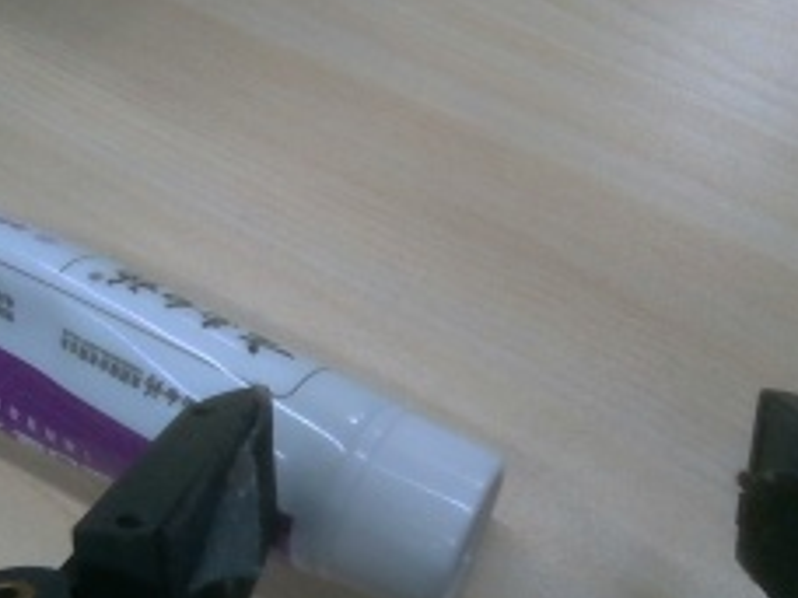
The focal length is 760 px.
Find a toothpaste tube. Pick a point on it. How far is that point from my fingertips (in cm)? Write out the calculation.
Where the fingertips would meet: at (500, 429), depth ≈ 11.2 cm
Toothpaste tube: at (22, 326), depth ≈ 12.1 cm
Ahead = object depth - fingertip depth = 12.1 - 11.2 = 0.9 cm
Right of the fingertips ≈ -7.5 cm
Down from the fingertips ≈ -1.6 cm
Total distance = sqrt(ahead^2 + right^2 + down^2) = sqrt(0.9^2 + (-7.5)^2 + (-1.6)^2) = 7.7 cm
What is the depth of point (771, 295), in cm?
15.2
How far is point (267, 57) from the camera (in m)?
0.19
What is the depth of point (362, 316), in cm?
15.2
